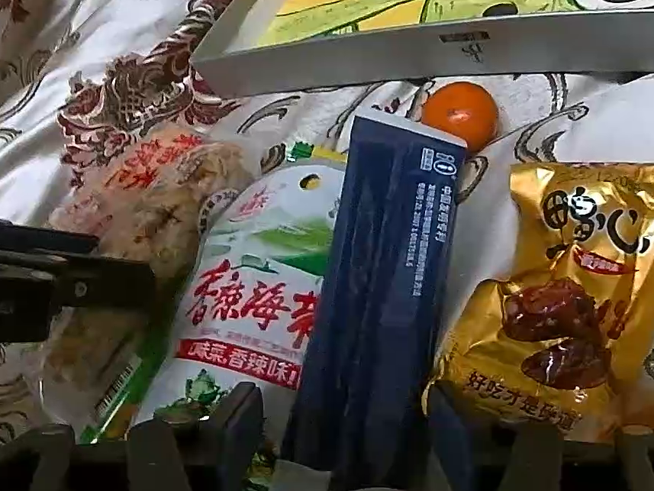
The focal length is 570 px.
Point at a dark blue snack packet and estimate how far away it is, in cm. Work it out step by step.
Location: (357, 419)
Opposite edges: (321, 294), (438, 319)
Span in pixels = √((438 - 321)² + (319 - 294)²) = 120 px
True span ≈ 3.7 cm
Distance = focal length · true span / span in pixels = 570 · 3.7 / 120 = 17.6 cm
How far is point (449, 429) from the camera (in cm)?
11.1
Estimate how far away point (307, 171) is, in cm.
21.3
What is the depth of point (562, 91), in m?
0.24
